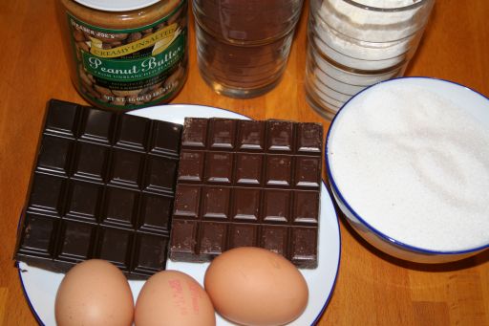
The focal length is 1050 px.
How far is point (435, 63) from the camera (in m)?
0.739
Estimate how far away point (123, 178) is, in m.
0.638
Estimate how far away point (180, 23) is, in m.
0.649
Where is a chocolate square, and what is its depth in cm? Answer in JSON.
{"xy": [101, 190], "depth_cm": 63.3}
